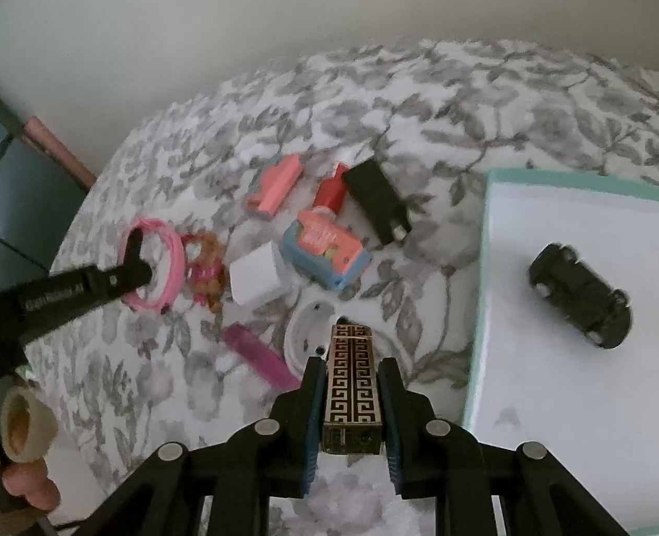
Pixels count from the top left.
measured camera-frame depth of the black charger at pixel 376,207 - 21 cm
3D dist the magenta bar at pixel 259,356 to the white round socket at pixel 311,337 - 4 cm
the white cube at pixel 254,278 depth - 24 cm
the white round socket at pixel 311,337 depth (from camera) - 22 cm
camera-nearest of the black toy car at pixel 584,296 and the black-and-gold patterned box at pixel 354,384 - the black-and-gold patterned box
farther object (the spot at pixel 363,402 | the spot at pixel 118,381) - the spot at pixel 118,381
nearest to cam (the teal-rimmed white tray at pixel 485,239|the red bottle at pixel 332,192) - the teal-rimmed white tray
